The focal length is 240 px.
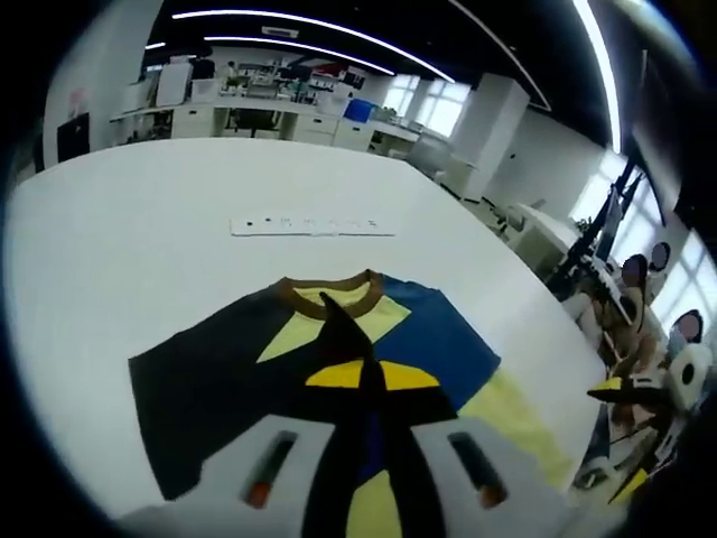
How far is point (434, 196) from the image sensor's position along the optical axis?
76.4 centimetres

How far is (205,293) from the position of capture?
0.223m

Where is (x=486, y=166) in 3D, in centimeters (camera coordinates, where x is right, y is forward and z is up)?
(208.1, 355.8, 171.7)

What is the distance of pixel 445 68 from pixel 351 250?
5.866 meters

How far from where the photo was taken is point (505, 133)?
3.204 meters

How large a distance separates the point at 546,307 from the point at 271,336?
1.943 ft

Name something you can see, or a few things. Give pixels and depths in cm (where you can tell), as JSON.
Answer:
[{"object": "white table", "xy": [134, 235]}, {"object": "T-shirt", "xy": [241, 370], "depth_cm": 17.5}]

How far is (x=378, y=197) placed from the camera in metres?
0.582

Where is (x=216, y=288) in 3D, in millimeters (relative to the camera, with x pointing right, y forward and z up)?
(-178, 234, -29)

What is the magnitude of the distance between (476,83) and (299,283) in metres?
5.735

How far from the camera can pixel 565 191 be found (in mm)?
2952

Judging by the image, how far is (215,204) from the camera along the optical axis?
1.156ft

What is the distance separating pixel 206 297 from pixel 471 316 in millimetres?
370

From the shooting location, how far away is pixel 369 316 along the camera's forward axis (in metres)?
0.275

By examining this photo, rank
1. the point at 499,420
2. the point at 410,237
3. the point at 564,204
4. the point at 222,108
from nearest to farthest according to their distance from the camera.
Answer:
the point at 499,420, the point at 410,237, the point at 222,108, the point at 564,204

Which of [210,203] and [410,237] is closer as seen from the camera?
[210,203]

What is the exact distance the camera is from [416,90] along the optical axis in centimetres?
502.5

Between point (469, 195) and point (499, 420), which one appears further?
point (469, 195)
